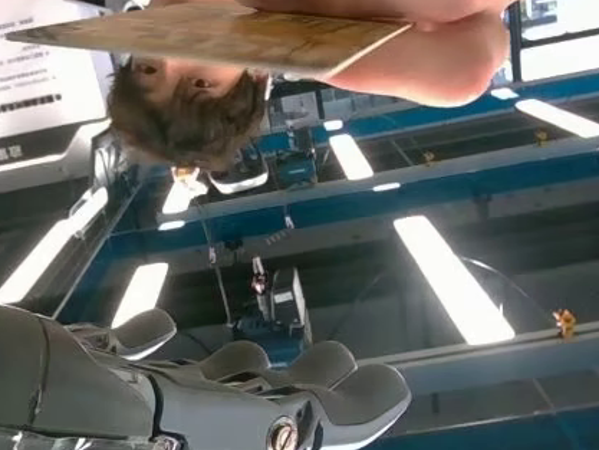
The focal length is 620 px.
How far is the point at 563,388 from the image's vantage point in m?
2.615

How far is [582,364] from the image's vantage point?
2467 millimetres

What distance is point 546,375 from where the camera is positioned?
2.493m

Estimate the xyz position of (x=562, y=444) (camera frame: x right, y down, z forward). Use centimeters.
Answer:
(89.0, 74.8, 222.1)

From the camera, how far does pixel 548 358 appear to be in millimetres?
2467

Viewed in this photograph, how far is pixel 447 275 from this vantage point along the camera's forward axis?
10.363 ft

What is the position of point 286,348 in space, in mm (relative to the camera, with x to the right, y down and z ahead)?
(-54, 452, 2308)

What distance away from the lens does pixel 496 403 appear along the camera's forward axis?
261.2cm

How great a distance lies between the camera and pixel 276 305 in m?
2.257

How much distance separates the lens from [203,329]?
137.24 inches

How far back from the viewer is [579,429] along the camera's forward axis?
2.199 meters
